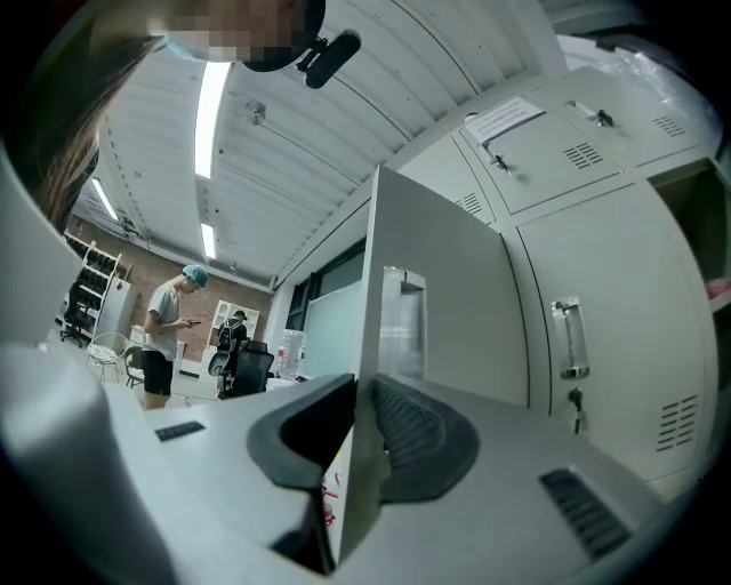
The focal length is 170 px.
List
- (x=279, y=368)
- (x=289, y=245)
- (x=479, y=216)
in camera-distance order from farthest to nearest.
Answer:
(x=289, y=245) → (x=279, y=368) → (x=479, y=216)

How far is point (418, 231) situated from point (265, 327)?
4.568 meters

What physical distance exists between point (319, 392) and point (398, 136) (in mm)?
1901

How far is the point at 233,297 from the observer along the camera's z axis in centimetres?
355.9

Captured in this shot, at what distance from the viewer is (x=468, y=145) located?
0.366 meters

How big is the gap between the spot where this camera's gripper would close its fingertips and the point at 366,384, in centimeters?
1.5

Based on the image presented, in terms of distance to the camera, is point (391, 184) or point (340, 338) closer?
point (391, 184)

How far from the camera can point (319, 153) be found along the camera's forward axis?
4.772ft

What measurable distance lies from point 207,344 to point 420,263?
4770 mm

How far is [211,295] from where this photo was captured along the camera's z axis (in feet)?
10.703

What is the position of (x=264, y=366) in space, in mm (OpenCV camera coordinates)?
(-1477, 1132, 2218)

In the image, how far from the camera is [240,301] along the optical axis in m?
3.641

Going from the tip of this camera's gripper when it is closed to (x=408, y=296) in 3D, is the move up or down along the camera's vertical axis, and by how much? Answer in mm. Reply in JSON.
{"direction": "up", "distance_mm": 48}

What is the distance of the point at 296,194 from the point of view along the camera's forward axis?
76.39 inches

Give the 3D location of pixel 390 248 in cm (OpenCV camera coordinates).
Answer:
(2.1, -3.4, 13.9)

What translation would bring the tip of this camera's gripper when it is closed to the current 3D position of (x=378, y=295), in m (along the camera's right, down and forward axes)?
(0.017, -0.049, 0.022)

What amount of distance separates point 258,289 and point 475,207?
15.272 ft

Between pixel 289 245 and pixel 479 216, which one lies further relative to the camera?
pixel 289 245

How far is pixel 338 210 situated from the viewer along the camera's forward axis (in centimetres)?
211.9

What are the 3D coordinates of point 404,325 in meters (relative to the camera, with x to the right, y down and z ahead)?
(0.030, 0.027, 0.127)

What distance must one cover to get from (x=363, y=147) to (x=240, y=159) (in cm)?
139.1

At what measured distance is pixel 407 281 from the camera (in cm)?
13.5

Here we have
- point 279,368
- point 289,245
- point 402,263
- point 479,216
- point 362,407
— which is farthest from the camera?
point 289,245

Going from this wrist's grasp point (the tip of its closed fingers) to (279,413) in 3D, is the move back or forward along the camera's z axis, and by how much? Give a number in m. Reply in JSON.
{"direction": "back", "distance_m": 0.052}

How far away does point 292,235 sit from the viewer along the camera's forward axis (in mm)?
2690

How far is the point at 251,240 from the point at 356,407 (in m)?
3.527

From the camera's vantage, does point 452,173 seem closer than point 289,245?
Yes
